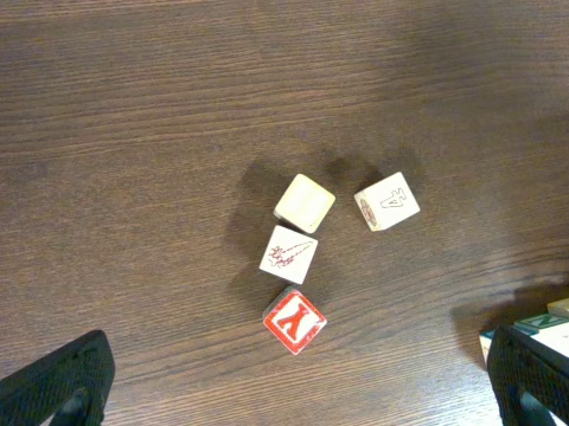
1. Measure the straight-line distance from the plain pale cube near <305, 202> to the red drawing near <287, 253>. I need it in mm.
They're about 35 mm apart.
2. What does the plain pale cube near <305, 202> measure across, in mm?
Just about 30 mm.
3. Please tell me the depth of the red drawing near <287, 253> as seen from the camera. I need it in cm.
Approximately 24.8 cm.
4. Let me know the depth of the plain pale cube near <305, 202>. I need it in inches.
The plain pale cube near <305, 202> sits about 9.9 in away.
